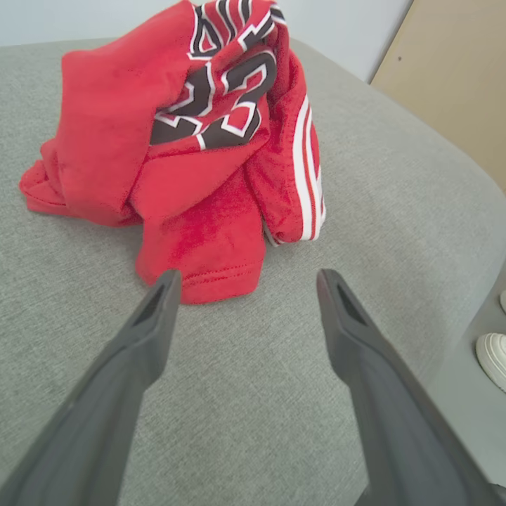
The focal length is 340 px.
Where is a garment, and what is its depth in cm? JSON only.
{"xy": [181, 150], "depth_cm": 18.2}
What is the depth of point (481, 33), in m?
0.960
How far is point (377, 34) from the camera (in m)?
1.107
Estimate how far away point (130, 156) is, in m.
0.164
